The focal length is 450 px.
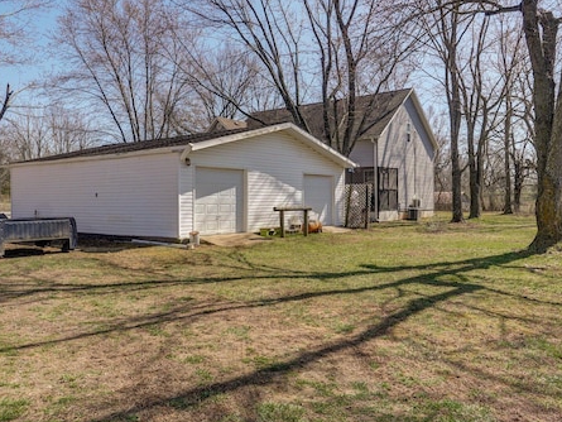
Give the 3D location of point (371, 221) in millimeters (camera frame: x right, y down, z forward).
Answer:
(4104, 480, 20828)

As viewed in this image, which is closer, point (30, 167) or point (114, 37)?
point (30, 167)

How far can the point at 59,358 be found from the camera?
3973 mm

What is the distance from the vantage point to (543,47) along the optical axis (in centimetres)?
997

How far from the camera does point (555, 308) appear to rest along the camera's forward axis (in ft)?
18.8

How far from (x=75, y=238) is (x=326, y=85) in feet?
38.6

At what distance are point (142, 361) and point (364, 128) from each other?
18.2 m

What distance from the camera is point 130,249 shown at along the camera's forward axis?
11.3 m

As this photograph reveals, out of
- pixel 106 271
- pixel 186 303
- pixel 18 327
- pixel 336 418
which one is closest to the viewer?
pixel 336 418

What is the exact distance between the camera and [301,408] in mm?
3076

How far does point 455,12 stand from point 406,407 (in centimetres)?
802

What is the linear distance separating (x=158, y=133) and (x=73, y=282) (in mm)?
22382

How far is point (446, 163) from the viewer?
136 ft

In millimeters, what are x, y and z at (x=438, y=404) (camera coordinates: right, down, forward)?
(1072, 1321, 3180)

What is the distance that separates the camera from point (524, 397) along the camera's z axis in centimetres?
332

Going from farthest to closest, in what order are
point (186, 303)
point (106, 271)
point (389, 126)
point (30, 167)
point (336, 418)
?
point (389, 126), point (30, 167), point (106, 271), point (186, 303), point (336, 418)

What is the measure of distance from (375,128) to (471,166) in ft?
16.8

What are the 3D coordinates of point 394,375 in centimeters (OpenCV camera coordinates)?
(90, 130, 367)

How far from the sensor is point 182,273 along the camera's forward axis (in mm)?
8224

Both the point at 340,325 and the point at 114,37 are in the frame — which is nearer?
the point at 340,325

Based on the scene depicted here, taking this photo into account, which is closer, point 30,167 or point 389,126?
point 30,167

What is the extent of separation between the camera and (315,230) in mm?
15028

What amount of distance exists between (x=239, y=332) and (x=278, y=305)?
1.25 m
